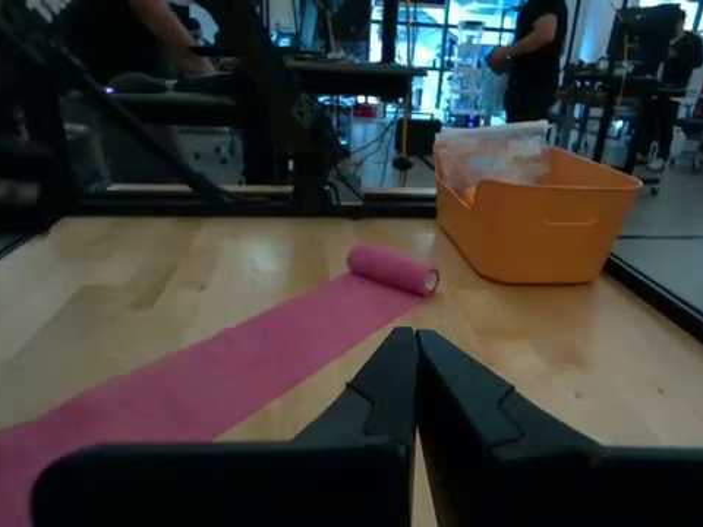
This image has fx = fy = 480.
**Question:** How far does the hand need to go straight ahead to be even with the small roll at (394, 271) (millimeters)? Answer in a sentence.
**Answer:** The forward offset of the small roll at (394, 271) from the gripper's fingertips along the tool axis is 377 mm.

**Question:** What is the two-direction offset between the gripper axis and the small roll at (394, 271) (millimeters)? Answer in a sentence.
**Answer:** It's 16 mm right and 128 mm down in the gripper's frame.

